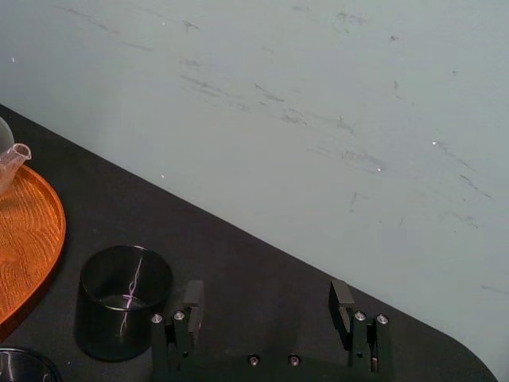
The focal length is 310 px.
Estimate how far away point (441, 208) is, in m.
0.363
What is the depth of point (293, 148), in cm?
39.1
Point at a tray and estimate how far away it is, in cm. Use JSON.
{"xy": [33, 218], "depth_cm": 31.4}
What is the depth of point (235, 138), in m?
0.409
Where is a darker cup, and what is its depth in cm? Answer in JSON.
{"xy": [126, 280], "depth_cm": 26.9}
